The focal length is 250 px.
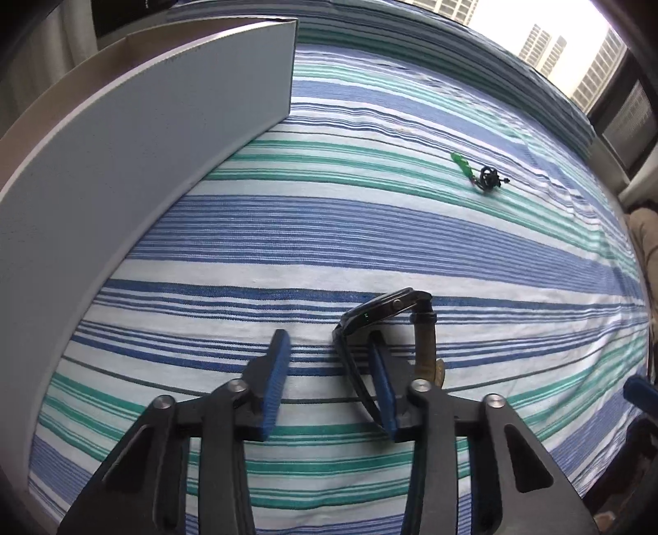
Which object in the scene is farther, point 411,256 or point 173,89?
point 411,256

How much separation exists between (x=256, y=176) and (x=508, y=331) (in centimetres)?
21.6

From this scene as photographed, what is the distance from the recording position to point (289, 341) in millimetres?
121

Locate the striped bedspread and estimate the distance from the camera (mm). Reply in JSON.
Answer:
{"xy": [370, 231], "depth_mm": 162}

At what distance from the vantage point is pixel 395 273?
0.152 m

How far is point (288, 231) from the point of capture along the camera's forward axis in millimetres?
153

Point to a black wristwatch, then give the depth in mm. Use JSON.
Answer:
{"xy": [387, 307], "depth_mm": 107}

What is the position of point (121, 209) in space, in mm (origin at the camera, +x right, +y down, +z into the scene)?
(-119, -36, 109)

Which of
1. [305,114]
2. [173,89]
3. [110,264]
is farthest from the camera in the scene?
[305,114]

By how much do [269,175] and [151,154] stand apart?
0.283 ft

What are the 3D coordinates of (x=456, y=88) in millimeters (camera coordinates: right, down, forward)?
(240, -338, 331)

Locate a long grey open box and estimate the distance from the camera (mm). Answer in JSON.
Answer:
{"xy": [144, 144], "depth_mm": 99}

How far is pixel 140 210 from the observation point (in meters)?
0.123

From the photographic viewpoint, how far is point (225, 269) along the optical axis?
13.7cm

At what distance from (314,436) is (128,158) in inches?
6.85

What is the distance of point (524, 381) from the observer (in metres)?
0.131

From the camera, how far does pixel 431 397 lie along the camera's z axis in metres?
0.069

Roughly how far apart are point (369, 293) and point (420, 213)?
7.9 cm

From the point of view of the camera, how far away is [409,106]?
25.2 cm

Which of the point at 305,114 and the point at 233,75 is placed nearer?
the point at 233,75
